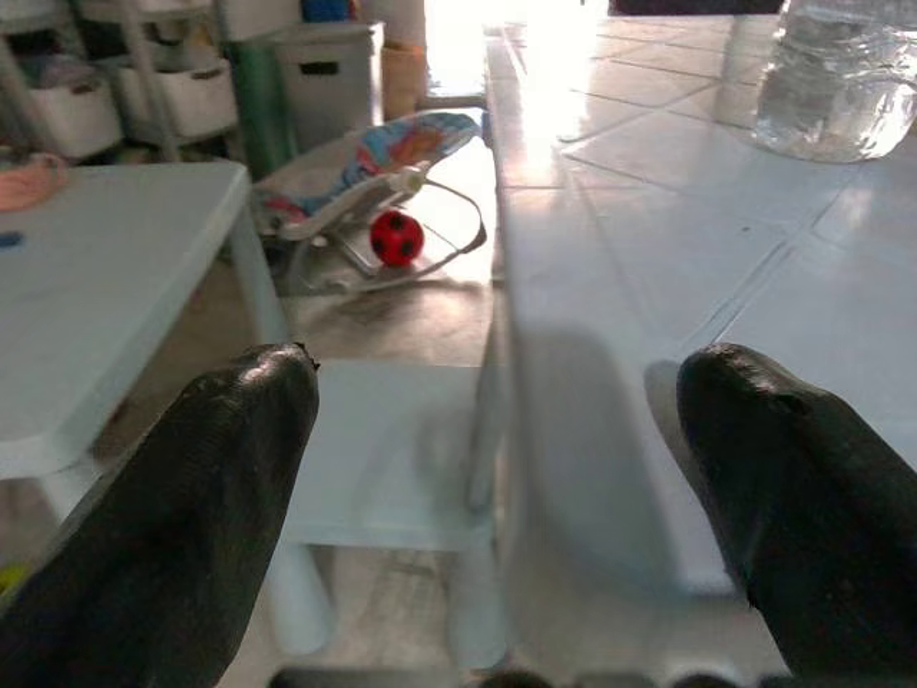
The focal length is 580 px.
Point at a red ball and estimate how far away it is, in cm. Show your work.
Pixel: (396, 235)
Edges: (396, 209), (396, 265)
Apparent span = 265 − 209 = 56 px
Physical span ≈ 13.0 cm
Depth = focal length × physical span / apparent span = 580 × 13.0 / 56 = 134.6 cm
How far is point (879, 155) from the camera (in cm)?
25.5
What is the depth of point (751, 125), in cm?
29.5
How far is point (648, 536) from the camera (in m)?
0.093
